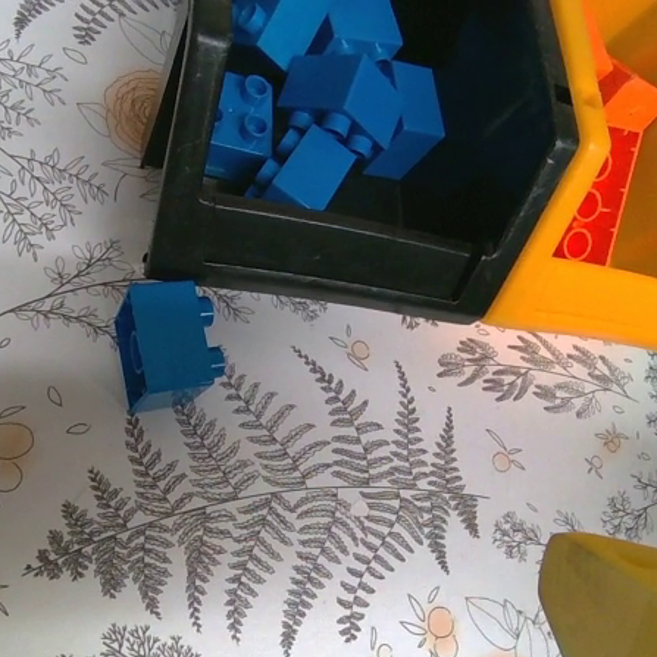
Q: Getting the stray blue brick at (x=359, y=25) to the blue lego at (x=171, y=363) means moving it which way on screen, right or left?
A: Left.
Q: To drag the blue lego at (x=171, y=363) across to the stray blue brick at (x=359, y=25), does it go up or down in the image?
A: Up.
